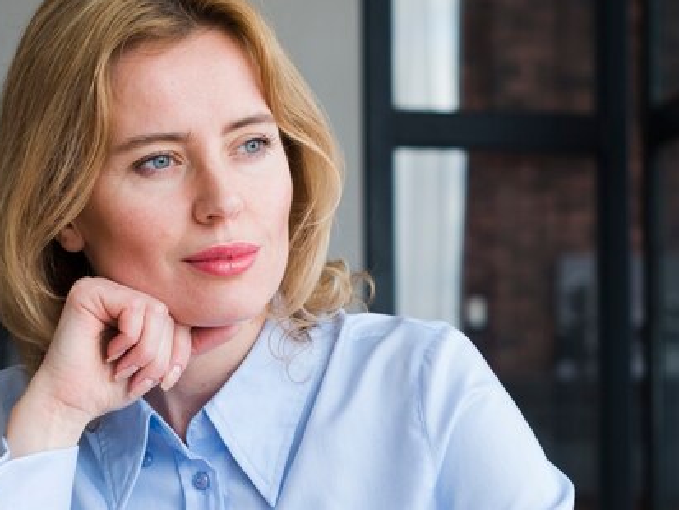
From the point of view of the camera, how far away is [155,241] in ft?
5.04

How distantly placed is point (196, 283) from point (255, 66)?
0.21 meters

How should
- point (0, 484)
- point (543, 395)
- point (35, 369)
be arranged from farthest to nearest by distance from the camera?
point (543, 395) → point (35, 369) → point (0, 484)

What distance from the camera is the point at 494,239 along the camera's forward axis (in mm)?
3146

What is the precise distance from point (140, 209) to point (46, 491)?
0.83ft

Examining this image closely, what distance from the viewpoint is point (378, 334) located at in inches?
62.6

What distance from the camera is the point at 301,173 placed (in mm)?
1690

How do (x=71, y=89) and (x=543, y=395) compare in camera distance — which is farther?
(x=543, y=395)

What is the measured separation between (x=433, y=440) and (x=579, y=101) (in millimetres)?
1749

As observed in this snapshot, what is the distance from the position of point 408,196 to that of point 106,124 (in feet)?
5.25

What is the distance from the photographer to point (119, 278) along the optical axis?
1.59m

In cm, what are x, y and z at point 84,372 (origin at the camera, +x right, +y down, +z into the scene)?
(-21, 10, 152)

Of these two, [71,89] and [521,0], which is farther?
[521,0]

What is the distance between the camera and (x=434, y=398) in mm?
1498

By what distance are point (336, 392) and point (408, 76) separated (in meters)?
1.63

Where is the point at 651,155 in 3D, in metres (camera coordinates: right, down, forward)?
(0.55, -0.18, 3.16)

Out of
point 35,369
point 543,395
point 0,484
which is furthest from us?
point 543,395

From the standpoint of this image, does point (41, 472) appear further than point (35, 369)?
No

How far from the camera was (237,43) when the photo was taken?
1.59 meters

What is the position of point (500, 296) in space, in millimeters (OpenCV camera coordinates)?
(288, 75, 3183)

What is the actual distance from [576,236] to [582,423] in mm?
332

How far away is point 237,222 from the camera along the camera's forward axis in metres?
1.51

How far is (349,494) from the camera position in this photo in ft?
4.89
